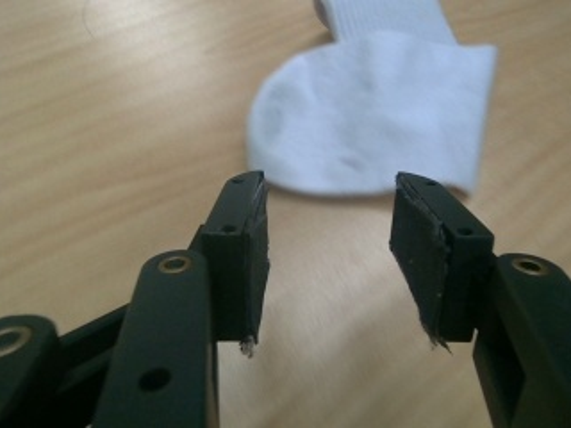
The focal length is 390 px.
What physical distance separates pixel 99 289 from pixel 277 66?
142 millimetres

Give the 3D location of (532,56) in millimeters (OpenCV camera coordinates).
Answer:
(142, -91, 213)

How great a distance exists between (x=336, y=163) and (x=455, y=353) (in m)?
0.091

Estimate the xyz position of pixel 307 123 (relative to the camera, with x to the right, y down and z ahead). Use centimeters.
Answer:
(1.1, -4.3, 18.6)

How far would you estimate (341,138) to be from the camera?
0.179 meters

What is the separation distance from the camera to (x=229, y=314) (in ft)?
0.271

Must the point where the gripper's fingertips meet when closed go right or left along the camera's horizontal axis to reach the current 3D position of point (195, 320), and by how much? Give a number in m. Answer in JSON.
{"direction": "left", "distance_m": 0.030}

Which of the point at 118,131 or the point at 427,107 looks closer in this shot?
the point at 427,107

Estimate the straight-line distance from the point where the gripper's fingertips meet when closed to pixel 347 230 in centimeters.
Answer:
5.0

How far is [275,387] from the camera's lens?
130 mm

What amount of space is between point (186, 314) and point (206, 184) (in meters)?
0.115

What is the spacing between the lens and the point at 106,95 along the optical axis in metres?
0.203

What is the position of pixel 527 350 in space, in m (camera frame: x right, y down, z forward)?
(0.037, 0.021, 0.057)

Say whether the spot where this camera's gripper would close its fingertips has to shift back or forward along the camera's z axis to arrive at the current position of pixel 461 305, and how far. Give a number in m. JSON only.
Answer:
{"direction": "back", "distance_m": 0.032}

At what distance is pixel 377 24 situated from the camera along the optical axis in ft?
0.633

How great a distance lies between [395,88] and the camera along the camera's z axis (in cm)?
17.3

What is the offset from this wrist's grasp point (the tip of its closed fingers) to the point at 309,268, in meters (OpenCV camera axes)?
(-0.006, 0.019, 0.041)

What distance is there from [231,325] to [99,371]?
2.7 centimetres

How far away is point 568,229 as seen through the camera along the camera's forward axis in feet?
0.516

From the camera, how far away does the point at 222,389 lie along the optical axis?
130 mm

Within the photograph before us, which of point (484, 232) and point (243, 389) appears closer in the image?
point (484, 232)

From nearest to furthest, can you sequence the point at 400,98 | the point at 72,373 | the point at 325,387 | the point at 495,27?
the point at 72,373 < the point at 325,387 < the point at 400,98 < the point at 495,27

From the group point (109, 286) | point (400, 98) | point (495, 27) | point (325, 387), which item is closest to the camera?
point (325, 387)

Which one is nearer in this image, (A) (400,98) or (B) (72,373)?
(B) (72,373)

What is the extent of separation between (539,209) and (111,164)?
0.628 ft

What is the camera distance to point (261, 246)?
96 millimetres

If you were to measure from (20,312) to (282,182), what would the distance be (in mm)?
111
